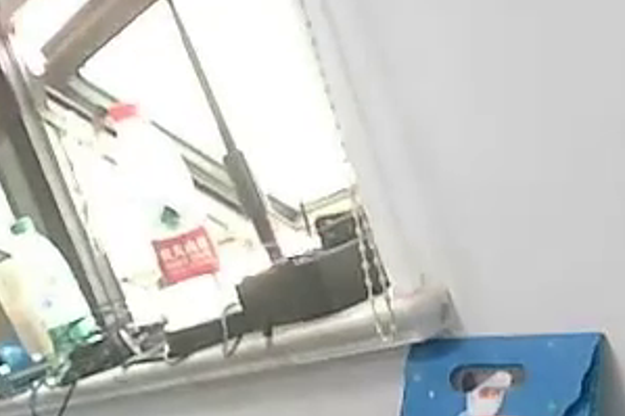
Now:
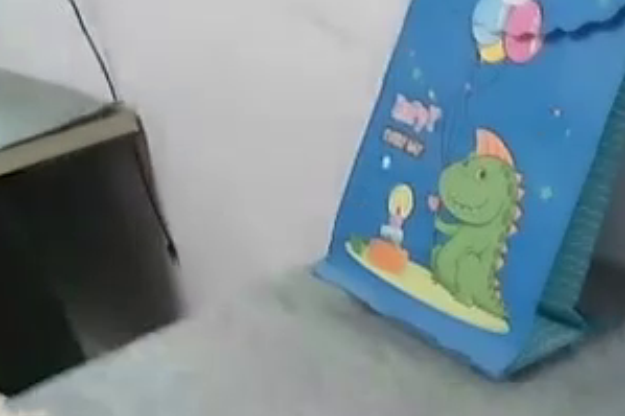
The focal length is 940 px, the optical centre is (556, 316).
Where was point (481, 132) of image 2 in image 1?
out of view
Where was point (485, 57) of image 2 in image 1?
out of view
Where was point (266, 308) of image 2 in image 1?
out of view
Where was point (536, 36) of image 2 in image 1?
out of view
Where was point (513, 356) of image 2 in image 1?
out of view
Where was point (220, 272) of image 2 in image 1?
out of view
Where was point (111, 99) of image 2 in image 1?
out of view
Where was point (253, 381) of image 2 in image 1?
out of view
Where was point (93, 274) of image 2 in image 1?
out of view
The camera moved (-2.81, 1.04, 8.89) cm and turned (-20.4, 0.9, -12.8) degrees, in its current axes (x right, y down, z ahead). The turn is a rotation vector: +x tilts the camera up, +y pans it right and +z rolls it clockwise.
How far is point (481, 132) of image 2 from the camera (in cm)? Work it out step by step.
Match in image 1: out of view, so can't triangulate
Depth by eye ~ 57.4 cm
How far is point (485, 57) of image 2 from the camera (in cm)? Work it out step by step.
Match in image 1: out of view, so can't triangulate
Depth by eye ~ 58.3 cm
